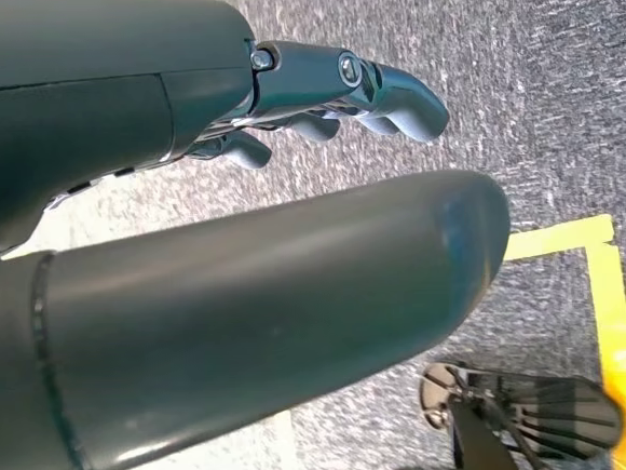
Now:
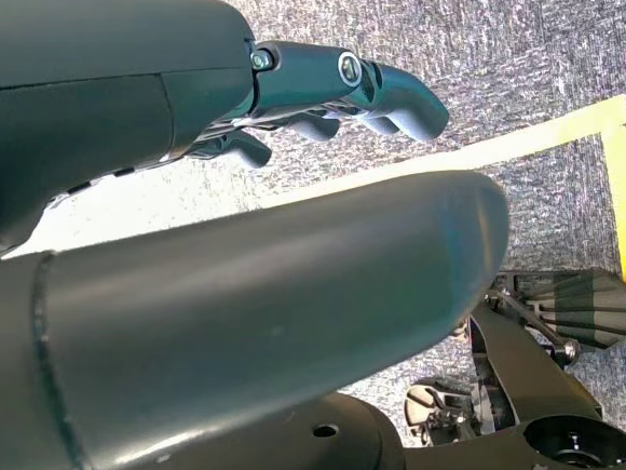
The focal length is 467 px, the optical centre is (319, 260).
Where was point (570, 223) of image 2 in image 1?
[555, 329]
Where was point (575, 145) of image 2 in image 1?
[562, 255]
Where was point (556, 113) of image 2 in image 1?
[544, 224]
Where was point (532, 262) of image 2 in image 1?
[517, 362]
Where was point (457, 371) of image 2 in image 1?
[438, 463]
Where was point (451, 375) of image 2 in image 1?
[432, 467]
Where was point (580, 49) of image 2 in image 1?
[568, 167]
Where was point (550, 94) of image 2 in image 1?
[540, 205]
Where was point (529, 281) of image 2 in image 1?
[513, 382]
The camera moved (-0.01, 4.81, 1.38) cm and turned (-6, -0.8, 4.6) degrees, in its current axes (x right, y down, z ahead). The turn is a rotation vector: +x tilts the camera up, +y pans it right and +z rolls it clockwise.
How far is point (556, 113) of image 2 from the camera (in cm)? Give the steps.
Same point in image 1: (544, 224)
Lens distortion: small
With the camera's turn undone = (544, 224) rotated by (6, 0.8, -4.6) degrees = (550, 155)
Disparity in y = 155 - 113 = 42 px
Pixels from centre = 155 - 260 = -105 px
Depth = (focal length · move down - pixels from centre · move ahead) / disparity = (467 · 4.81 - (-105) · 1.38) / 42 = (2246.27 - (-144.9)) / 42 = 2391.17 / 42 = 56.9 cm
